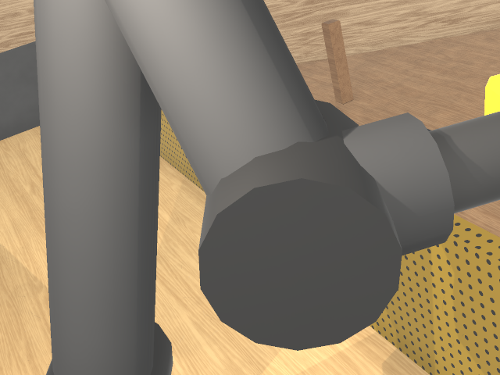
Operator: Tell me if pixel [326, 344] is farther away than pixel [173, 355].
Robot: No
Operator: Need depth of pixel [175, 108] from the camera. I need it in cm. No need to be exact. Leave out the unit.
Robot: 35
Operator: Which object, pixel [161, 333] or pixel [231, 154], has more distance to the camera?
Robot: pixel [161, 333]
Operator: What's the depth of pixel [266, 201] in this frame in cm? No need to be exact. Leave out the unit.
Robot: 31
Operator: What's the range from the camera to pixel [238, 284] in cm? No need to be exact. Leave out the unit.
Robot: 33
